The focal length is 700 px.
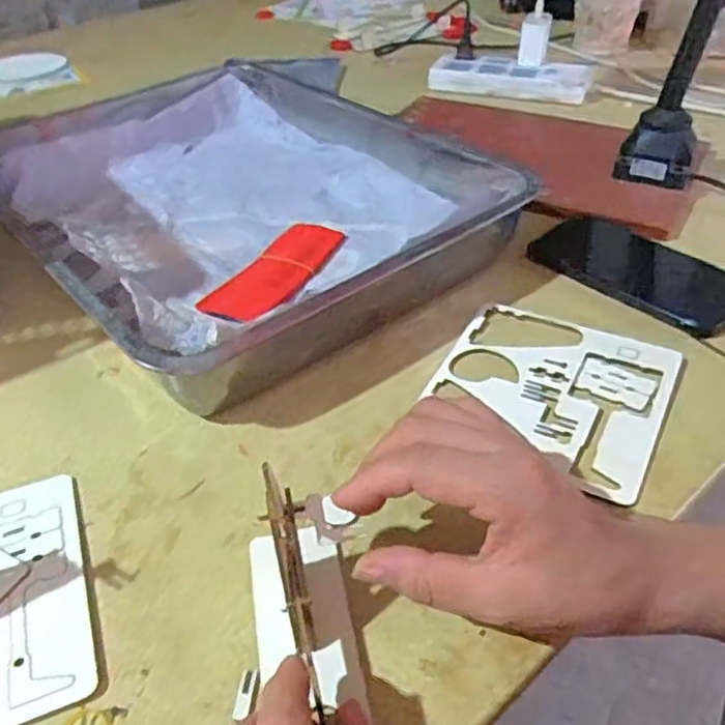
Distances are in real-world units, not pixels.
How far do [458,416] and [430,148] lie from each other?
0.358 metres

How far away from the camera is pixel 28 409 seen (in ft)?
1.538

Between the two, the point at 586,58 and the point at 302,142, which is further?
the point at 586,58

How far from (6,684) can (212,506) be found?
127mm

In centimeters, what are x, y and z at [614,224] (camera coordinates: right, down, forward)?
(21.9, -12.0, 60.7)

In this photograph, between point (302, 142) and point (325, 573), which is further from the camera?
point (302, 142)

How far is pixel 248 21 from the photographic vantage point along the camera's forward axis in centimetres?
127.3

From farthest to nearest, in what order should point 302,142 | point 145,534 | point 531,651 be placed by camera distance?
point 302,142 → point 145,534 → point 531,651

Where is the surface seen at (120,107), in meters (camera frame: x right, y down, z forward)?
(-0.251, -0.265, 0.727)

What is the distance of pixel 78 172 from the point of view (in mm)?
696

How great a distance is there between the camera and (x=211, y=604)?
35.0 cm

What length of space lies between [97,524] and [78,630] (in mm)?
67

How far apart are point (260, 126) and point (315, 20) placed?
509 mm

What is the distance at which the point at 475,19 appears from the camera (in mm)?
1093

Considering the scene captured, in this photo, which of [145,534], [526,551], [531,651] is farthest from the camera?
[145,534]

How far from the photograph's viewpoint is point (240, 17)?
4.227ft

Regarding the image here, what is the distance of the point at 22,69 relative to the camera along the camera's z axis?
40.01 inches

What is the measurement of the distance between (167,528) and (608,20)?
0.881 m

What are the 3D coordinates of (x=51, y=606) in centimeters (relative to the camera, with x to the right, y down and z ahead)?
(-15.5, 12.1, 34.7)

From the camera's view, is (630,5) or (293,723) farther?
(630,5)

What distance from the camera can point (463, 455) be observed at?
11.83 inches

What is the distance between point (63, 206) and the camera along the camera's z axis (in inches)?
26.35

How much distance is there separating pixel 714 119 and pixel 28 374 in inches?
29.41
